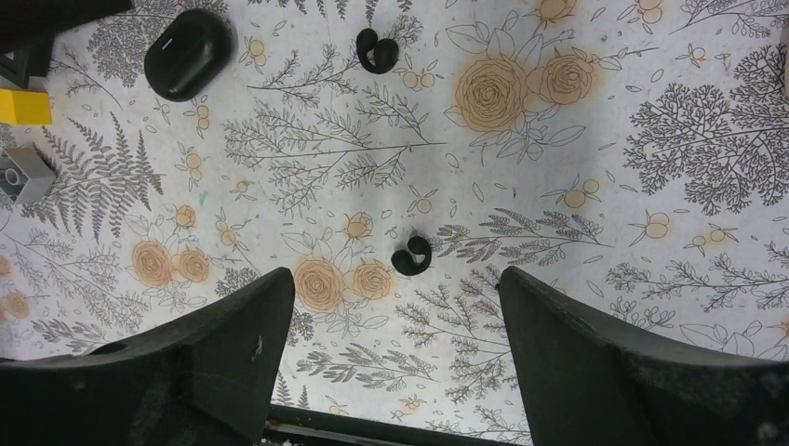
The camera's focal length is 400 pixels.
What distance along the pointing axis separates the jaws from the black charging case at pixel <187, 56> in m?
Around 0.164 m
Please report the left/right offset of the black charging case at pixel <187, 56> from the gripper. (in m)
0.133 m left
Is the grey block at pixel <28, 177> to the gripper's left or to its right?
Left
